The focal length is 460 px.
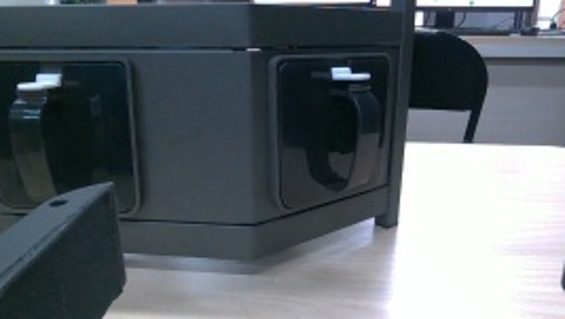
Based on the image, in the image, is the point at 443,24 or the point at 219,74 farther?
the point at 443,24

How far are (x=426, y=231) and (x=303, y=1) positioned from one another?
1.770 m

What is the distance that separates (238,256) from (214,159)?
42 mm

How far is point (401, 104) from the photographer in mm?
231

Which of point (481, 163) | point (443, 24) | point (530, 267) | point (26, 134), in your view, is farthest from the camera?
point (443, 24)

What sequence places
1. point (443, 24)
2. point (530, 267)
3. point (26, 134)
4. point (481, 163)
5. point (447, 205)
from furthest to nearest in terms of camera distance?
point (443, 24) > point (481, 163) > point (447, 205) > point (530, 267) > point (26, 134)

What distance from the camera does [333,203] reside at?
21.8cm

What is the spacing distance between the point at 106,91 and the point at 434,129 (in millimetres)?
1230

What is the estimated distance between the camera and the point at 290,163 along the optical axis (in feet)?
0.628

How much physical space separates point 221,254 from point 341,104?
8.0cm

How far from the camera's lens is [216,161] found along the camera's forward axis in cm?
18.4

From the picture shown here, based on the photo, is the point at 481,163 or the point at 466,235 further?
the point at 481,163

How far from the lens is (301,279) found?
204 mm

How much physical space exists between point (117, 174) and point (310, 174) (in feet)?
0.262

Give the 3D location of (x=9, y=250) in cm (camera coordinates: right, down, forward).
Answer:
(-4.0, 1.4, 6.9)

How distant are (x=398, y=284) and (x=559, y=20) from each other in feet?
6.739

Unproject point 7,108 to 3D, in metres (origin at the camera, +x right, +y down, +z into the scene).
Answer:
(-0.117, -0.022, 0.200)

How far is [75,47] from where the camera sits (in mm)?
186

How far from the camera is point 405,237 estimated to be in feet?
0.810

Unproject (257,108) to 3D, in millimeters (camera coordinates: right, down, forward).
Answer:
(-9, -19, 177)

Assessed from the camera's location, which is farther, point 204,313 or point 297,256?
point 297,256

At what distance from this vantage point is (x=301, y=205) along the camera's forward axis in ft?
0.657

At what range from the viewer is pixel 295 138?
190 millimetres
